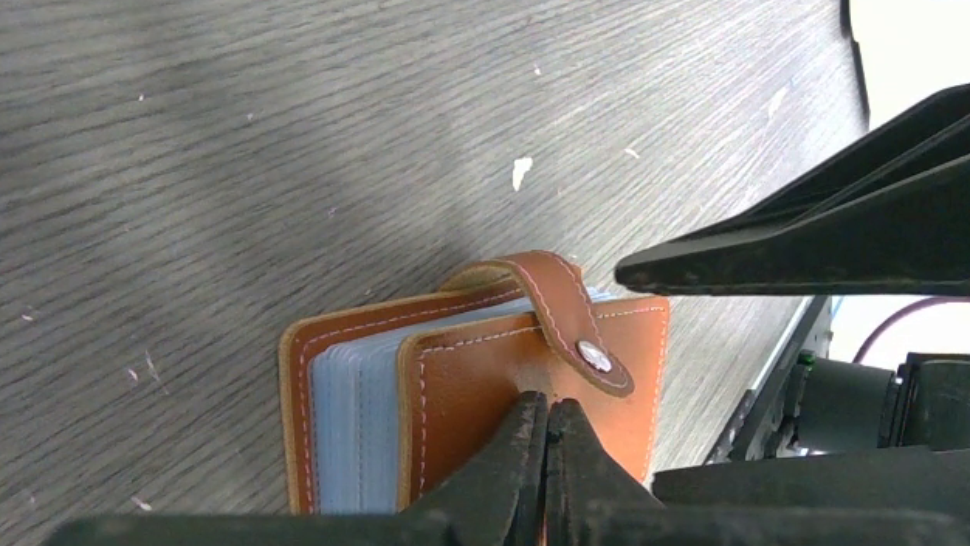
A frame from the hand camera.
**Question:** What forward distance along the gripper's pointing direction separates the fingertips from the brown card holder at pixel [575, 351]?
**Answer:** 10 millimetres

